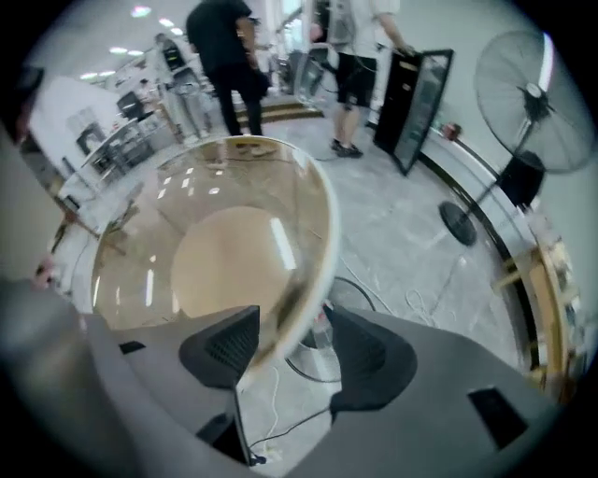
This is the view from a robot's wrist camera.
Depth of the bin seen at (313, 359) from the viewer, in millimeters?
417 millimeters

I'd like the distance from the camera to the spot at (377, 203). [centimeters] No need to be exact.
82 centimeters

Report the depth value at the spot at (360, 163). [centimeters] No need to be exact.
108 centimeters

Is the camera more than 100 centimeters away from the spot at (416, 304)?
no

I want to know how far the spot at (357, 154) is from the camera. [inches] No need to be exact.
43 inches

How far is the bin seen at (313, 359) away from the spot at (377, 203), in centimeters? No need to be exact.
91 centimeters

